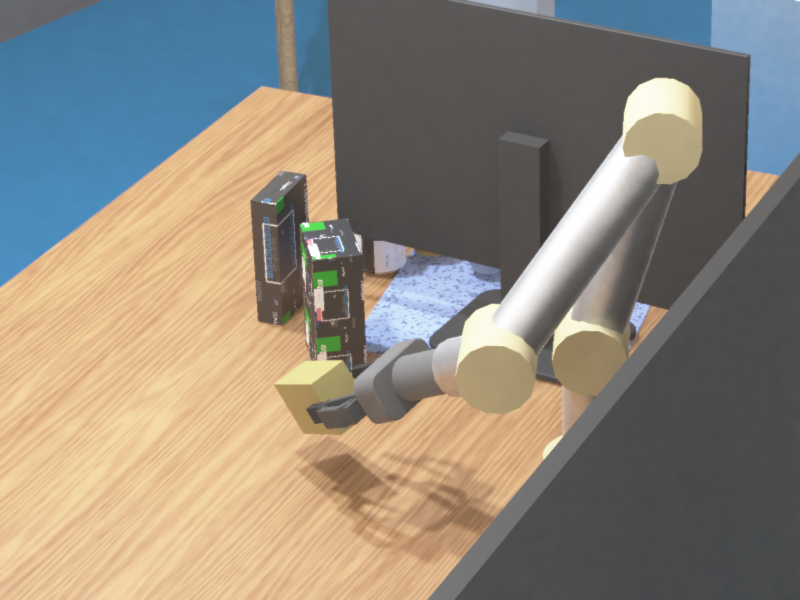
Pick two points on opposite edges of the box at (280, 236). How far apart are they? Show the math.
Actual size ≈ 18.7 cm
Edges: (277, 174), (285, 322)
Size in the image = √((285 − 277)² + (322 − 174)²) = 148 px
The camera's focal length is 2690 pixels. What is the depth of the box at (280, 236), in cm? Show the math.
Depth = focal length × actual size ÷ size in the image = 2690 × 18.7 ÷ 148 = 339.9 cm
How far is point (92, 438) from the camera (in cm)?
316.3
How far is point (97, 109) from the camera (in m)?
5.71
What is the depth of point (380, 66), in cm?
327.3
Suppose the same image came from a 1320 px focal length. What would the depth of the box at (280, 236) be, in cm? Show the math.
Depth = focal length × actual size ÷ size in the image = 1320 × 18.7 ÷ 148 = 166.8 cm
